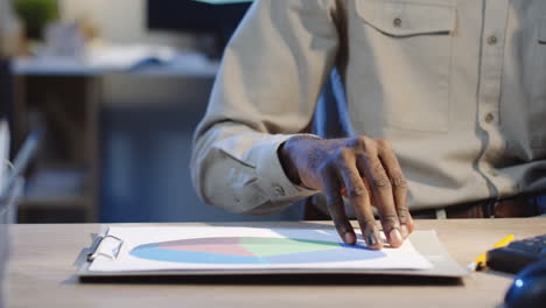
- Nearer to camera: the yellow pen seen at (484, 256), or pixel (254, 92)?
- the yellow pen seen at (484, 256)
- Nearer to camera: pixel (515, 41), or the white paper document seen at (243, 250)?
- the white paper document seen at (243, 250)
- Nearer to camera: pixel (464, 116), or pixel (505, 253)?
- pixel (505, 253)
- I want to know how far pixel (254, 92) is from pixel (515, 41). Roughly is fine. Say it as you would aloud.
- one foot
